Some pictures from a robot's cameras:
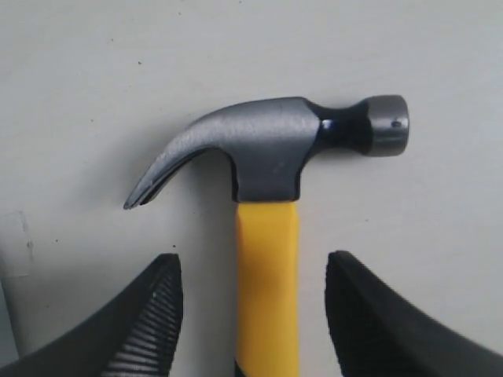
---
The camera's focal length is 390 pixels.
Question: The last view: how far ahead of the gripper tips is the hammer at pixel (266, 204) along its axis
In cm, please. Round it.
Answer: 3 cm.

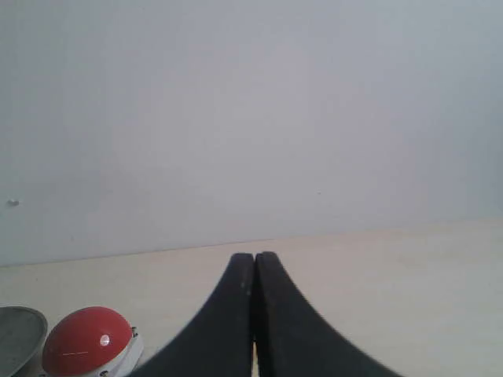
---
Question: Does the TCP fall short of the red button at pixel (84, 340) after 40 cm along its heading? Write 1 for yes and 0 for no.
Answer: 0

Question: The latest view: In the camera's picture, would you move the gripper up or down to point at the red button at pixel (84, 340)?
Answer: Down.

